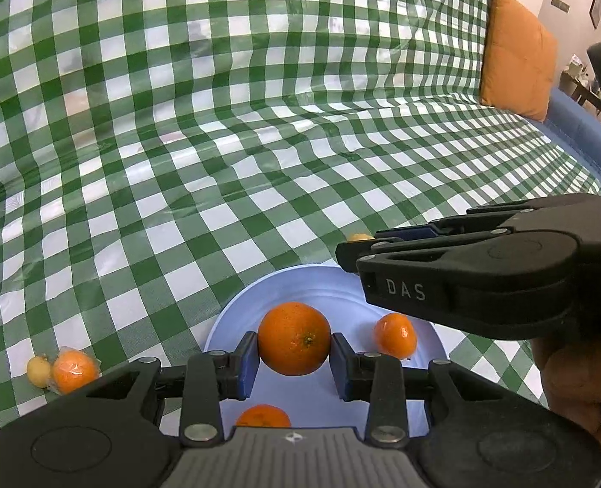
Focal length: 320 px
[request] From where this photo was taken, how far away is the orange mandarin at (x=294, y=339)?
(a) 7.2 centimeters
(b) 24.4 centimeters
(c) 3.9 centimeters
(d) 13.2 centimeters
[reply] (d)
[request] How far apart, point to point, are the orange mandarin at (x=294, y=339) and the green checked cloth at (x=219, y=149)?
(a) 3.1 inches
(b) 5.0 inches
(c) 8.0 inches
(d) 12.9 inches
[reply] (d)
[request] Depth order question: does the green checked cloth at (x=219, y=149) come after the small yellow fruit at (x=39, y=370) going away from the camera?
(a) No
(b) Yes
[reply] (b)
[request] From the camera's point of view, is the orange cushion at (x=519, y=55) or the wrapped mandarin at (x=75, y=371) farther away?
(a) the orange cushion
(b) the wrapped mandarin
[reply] (a)
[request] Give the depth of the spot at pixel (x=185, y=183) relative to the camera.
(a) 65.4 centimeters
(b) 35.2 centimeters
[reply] (b)
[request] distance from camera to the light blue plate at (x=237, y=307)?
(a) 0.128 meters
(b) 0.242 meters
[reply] (b)
